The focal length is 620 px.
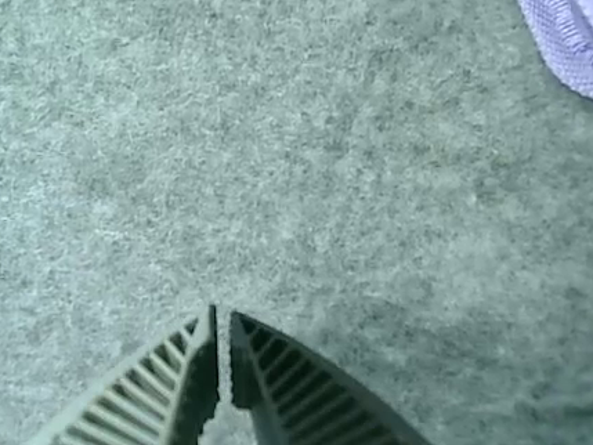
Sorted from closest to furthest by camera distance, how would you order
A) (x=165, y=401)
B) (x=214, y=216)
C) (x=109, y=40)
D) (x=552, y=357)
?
(x=165, y=401)
(x=552, y=357)
(x=214, y=216)
(x=109, y=40)

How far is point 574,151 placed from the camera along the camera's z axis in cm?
16.4

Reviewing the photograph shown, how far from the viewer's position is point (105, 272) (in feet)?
0.564

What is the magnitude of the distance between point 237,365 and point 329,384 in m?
0.024

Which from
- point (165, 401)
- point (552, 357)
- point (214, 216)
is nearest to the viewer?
point (165, 401)

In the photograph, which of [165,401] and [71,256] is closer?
[165,401]

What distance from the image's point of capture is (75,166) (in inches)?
7.18

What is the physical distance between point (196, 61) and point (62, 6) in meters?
0.052

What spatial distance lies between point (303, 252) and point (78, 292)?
0.064 meters

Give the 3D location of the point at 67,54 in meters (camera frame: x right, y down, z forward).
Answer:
(-0.072, -0.053, 0.194)

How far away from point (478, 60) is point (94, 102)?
0.368 ft

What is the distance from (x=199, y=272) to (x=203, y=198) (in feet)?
0.070

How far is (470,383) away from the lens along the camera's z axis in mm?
152

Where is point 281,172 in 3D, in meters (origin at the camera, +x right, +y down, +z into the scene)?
(-0.004, -0.014, 0.173)

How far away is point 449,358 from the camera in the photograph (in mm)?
154

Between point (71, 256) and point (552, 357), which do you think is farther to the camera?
point (71, 256)

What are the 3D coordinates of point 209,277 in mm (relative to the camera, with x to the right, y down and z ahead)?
(-24, 15, 167)

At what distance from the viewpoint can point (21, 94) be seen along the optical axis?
0.192 metres

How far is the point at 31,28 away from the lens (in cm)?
19.9

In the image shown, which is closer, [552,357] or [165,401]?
[165,401]

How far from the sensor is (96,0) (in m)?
0.198

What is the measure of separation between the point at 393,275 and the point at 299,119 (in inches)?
2.02

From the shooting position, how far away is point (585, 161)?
163 millimetres
